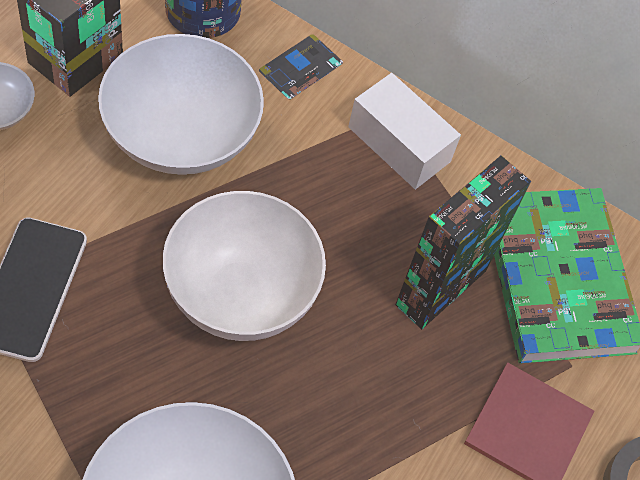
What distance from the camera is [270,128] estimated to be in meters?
1.293

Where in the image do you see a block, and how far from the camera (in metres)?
(403, 130), 1.243 metres

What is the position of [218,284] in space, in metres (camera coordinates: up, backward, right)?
(-0.045, -1.183, -0.103)

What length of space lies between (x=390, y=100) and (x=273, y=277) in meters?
0.236

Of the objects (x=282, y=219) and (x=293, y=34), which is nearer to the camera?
(x=282, y=219)

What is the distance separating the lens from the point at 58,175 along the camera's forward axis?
4.045ft

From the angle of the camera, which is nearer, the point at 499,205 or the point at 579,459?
the point at 499,205

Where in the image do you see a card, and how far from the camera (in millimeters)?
(300,66), 1338 millimeters

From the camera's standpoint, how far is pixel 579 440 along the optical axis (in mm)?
1138

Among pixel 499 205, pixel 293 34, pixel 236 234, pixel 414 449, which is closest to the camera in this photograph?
pixel 499 205

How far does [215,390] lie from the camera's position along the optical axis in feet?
3.712

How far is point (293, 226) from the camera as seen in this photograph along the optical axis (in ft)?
3.866

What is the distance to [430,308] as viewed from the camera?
45.09 inches

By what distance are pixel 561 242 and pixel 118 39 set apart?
0.530 metres

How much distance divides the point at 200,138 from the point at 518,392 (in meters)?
0.435

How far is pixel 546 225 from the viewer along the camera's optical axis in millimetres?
1237

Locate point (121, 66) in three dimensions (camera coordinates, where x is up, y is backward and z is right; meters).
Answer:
(0.186, -1.252, -0.213)

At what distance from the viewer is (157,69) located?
1.284 m

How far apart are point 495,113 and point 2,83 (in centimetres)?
70.0
